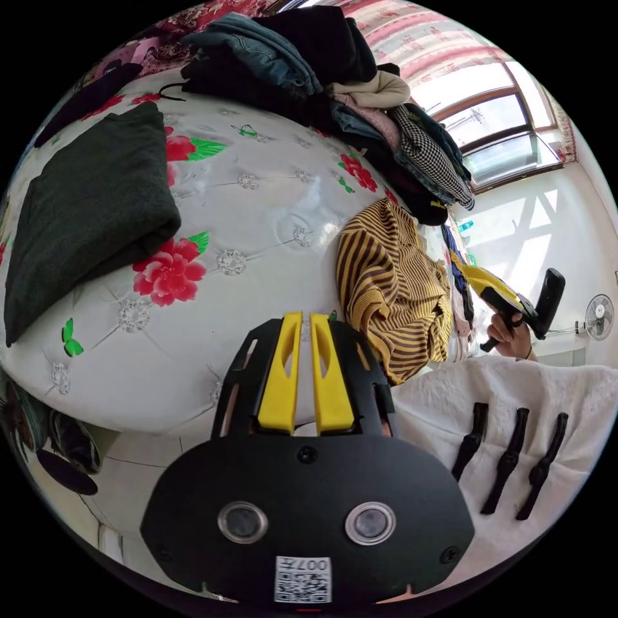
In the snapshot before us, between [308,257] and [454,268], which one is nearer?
[308,257]

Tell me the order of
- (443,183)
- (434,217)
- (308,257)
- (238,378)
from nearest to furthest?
(238,378), (308,257), (443,183), (434,217)

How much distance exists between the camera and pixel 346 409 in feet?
0.213

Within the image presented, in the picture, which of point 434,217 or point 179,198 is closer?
point 179,198

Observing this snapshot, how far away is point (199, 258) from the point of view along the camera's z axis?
0.178m

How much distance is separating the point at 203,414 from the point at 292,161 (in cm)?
44.0

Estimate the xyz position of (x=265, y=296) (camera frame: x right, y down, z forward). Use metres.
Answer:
(-0.058, -0.021, 0.220)

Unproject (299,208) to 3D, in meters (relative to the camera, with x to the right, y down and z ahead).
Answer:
(-0.021, -0.179, 0.279)

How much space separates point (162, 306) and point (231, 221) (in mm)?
137

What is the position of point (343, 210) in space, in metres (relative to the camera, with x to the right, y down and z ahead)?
(0.067, -0.221, 0.349)

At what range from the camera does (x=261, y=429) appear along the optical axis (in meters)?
0.060

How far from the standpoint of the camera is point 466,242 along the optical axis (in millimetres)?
1782

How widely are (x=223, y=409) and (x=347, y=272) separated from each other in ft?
0.878

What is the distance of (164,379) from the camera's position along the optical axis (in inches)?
5.31

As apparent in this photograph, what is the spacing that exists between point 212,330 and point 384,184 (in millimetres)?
713

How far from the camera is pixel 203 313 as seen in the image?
17.2 centimetres

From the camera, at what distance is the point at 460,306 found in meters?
0.842

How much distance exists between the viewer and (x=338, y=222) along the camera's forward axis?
0.331 meters

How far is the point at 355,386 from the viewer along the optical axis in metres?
0.073

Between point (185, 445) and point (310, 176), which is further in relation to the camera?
point (310, 176)

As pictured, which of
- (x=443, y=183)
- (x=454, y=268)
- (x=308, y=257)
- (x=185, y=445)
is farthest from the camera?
(x=454, y=268)

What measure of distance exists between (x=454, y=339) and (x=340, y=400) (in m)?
0.925

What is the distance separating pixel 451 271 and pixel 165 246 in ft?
4.213
